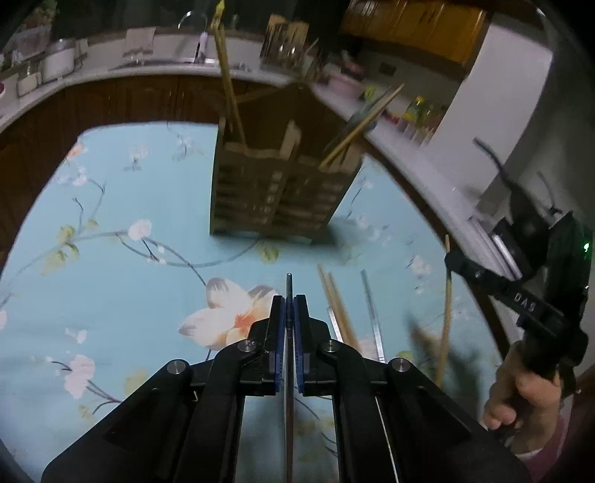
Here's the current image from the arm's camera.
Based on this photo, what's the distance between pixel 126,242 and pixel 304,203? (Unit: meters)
0.211 meters
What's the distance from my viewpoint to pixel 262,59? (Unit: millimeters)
1135 millimeters
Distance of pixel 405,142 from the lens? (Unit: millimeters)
819 millimeters
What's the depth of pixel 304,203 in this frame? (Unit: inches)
10.1 inches
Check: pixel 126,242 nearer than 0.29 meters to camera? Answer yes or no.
Yes
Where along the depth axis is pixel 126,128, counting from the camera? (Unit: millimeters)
370 millimeters
